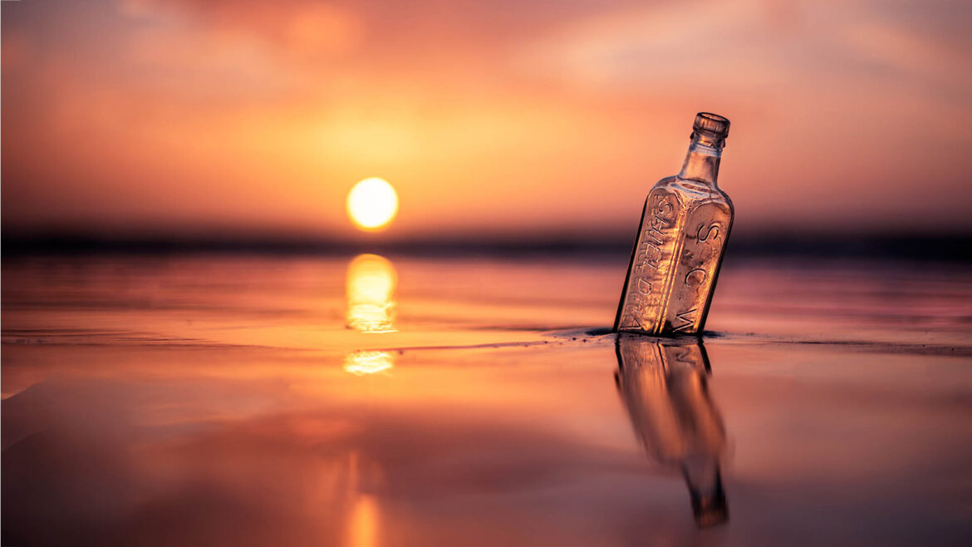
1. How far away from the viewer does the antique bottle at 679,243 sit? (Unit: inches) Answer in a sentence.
The distance from the camera to the antique bottle at 679,243 is 30.3 in.
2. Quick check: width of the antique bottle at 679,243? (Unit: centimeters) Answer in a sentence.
The estimated width of the antique bottle at 679,243 is 6.1 cm.
